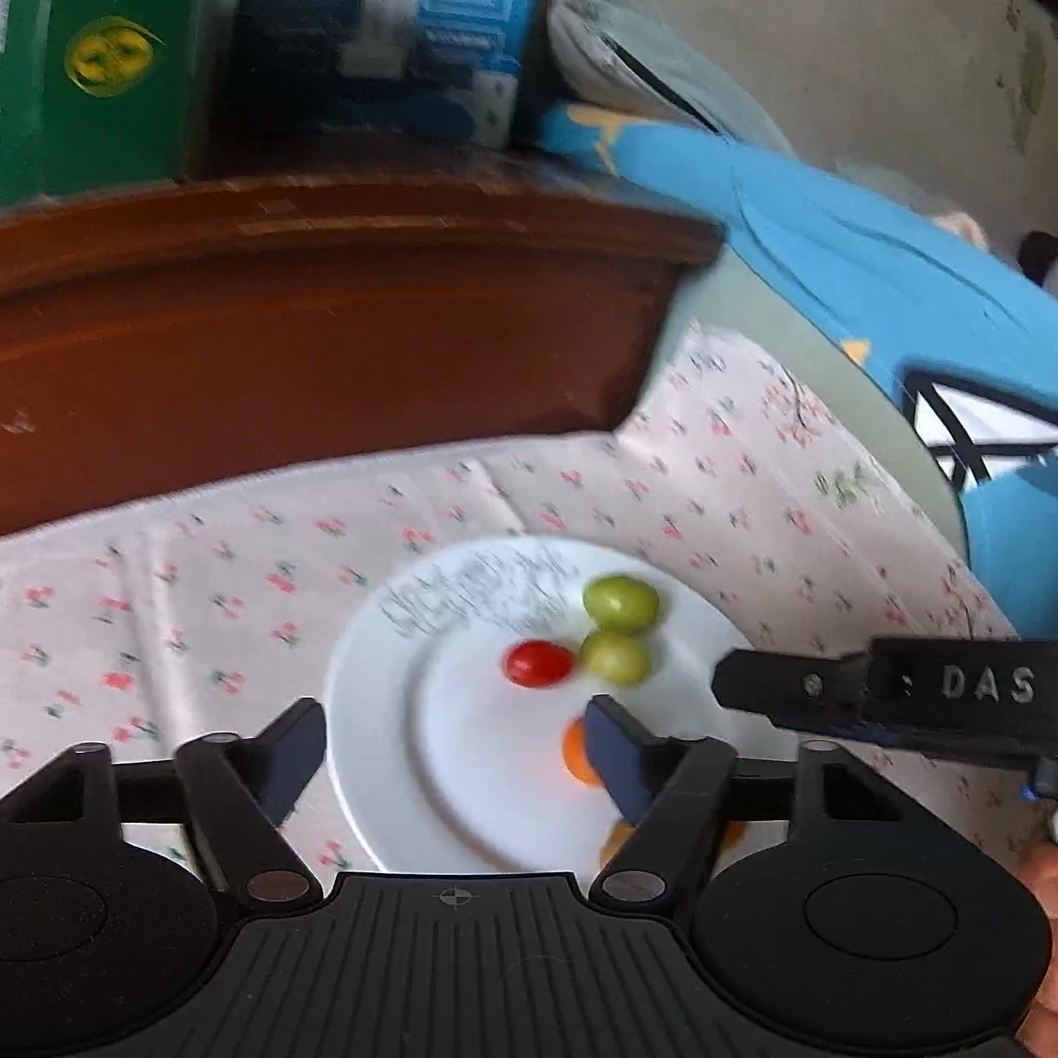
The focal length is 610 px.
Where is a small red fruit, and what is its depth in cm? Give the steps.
Location: (535, 662)
Edges: (502, 664), (573, 664)
Apparent span = 573 - 502 = 71 px
True span: about 3.0 cm
Distance from the camera = focal length * true span / apparent span = 610 * 3.0 / 71 = 25.8 cm
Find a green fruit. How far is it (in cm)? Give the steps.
Location: (621, 604)
Edges: (582, 598), (659, 608)
Apparent span = sqrt((659 - 582)^2 + (608 - 598)^2) = 78 px
True span: about 3.7 cm
Distance from the camera = focal length * true span / apparent span = 610 * 3.7 / 78 = 28.9 cm
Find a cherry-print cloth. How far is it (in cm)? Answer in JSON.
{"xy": [142, 630], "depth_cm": 24.3}
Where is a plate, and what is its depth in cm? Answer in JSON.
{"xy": [449, 776], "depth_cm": 21.8}
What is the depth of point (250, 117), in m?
0.375
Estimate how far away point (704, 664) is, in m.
0.271
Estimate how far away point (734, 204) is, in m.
0.302
